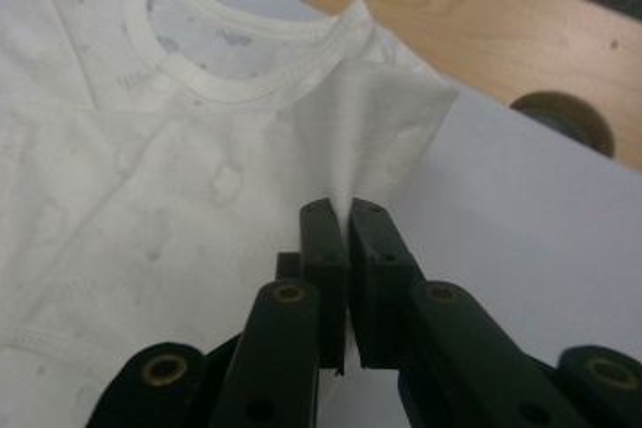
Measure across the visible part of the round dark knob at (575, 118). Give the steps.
True span: about 4.1 cm
Edges: (527, 94), (613, 137)
Span in the image = sqrt((613 - 527)^2 + (137 - 94)^2) = 96 px
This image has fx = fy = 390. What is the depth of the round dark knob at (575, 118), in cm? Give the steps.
Distance = focal length * true span / span in the image = 390 * 4.1 / 96 = 16.7 cm
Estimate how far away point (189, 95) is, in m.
0.163
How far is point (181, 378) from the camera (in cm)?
5.6
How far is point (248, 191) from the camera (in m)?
0.141
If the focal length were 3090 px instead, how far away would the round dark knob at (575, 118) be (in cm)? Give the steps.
Distance = focal length * true span / span in the image = 3090 * 4.1 / 96 = 132.0 cm
